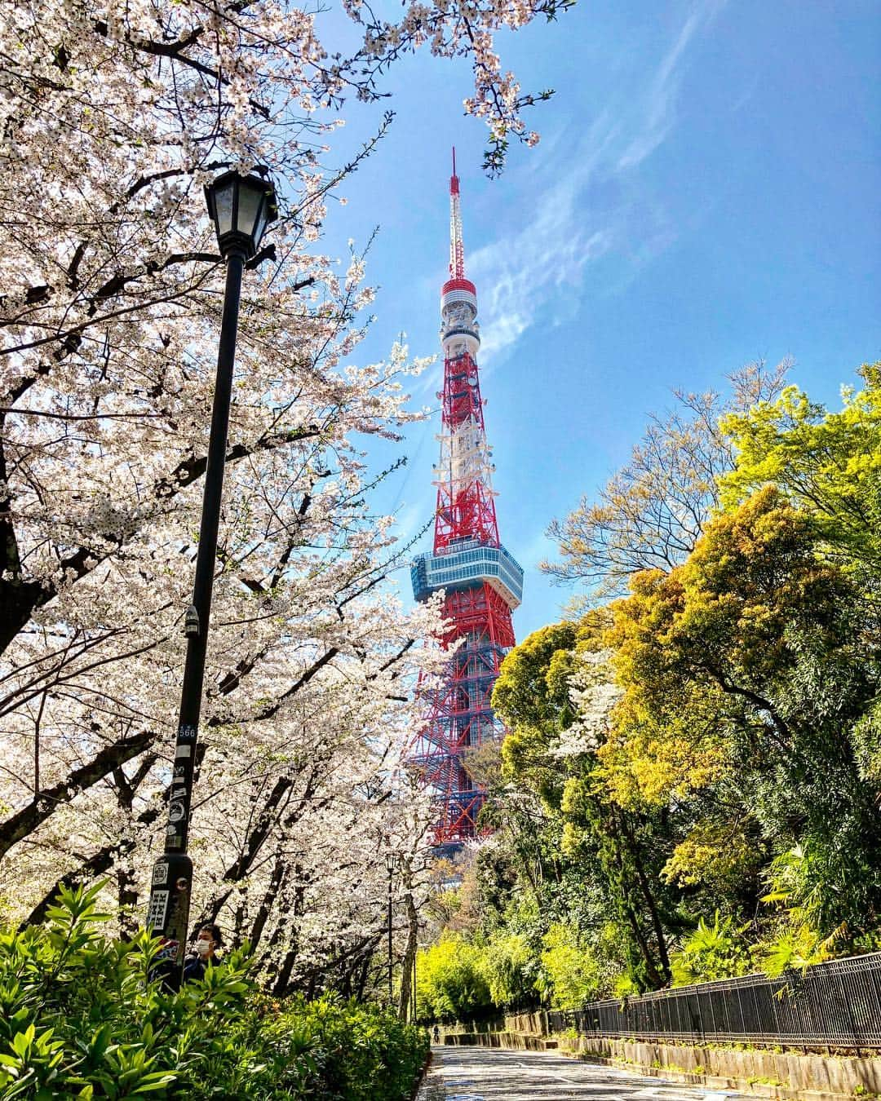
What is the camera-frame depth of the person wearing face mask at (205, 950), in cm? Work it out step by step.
Edges: (214, 925), (187, 983)
Actual size across the line of sight ≈ 41.9 cm
Size in pixels = √((214 − 187)² + (983 − 925)²) = 64 px
Focal length ≈ 720 px
Depth = focal length × actual size ÷ size in pixels = 720 × 41.9 ÷ 64 = 471.4 cm
